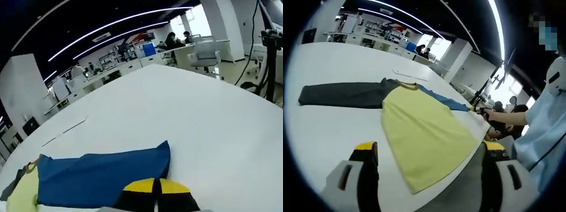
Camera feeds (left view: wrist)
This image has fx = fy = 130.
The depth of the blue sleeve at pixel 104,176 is 16 cm.
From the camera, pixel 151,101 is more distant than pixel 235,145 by 21 cm.
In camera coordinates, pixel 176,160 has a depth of 14 cm.
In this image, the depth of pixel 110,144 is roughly 22 cm.
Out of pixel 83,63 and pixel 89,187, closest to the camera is pixel 89,187.
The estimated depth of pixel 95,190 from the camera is 14 cm.
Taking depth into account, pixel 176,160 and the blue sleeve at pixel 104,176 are 11 cm apart.
